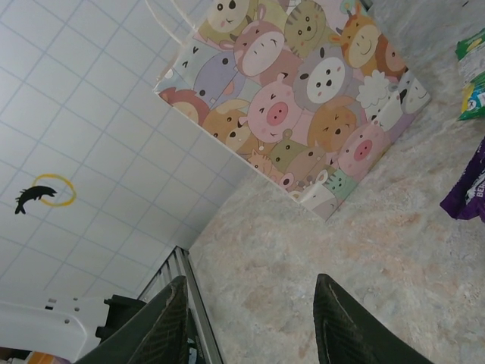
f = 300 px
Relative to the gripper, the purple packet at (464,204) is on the right.
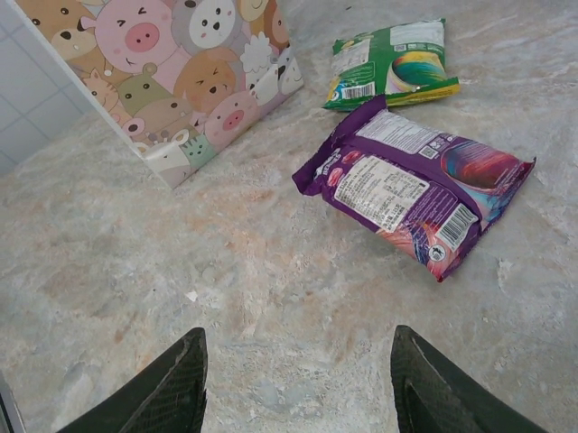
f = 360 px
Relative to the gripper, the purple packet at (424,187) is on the right.
